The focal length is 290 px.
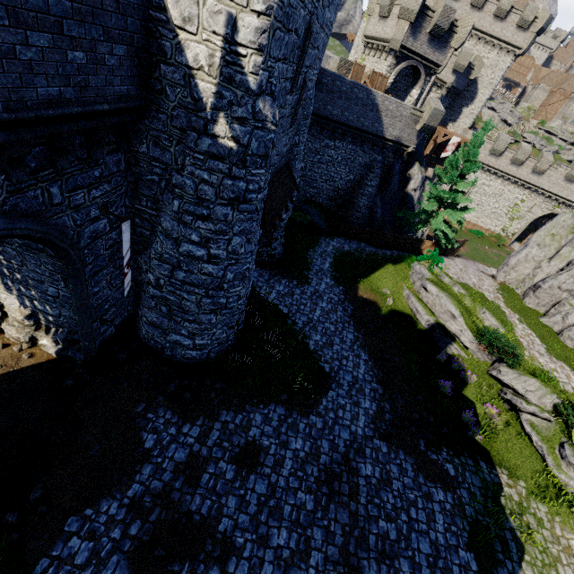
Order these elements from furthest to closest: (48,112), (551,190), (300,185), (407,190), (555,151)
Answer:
(555,151) → (551,190) → (407,190) → (300,185) → (48,112)

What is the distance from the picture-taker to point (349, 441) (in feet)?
37.3

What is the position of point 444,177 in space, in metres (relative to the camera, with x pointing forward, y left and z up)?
(22.58, -12.38, 8.64)

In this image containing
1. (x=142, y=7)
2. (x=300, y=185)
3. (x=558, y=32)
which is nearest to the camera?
(x=142, y=7)

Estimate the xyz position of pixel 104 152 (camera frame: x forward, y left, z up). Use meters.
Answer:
(7.43, 4.72, 3.49)

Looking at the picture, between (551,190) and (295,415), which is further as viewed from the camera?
(551,190)

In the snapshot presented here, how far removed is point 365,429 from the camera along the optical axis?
12.0 meters

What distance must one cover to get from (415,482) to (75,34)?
1563 centimetres

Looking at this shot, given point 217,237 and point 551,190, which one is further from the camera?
point 551,190

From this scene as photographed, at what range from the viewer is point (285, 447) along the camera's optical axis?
10.4 m

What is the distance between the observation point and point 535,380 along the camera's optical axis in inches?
543

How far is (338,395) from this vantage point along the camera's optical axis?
12.8 meters

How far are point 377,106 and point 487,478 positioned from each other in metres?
23.5

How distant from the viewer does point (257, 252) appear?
18.1 m

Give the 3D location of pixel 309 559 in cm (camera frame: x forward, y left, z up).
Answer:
(823, -66, -781)

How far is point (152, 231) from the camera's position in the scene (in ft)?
32.4

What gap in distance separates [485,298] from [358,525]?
17001mm

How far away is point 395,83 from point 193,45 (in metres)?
29.3

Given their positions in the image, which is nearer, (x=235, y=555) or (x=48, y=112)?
(x=48, y=112)

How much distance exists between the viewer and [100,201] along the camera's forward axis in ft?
26.3

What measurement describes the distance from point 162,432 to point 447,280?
60.6ft

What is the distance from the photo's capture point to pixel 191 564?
749cm

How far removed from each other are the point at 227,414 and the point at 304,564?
4839 mm
